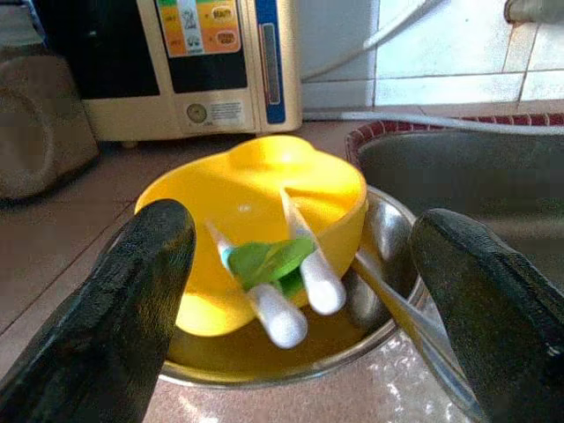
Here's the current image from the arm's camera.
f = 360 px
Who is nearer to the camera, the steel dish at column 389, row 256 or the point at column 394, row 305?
point at column 394, row 305
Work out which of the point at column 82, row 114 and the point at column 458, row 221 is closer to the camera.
point at column 458, row 221
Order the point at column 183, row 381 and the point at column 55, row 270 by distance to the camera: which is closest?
point at column 183, row 381
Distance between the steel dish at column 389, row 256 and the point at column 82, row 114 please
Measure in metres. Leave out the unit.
0.312
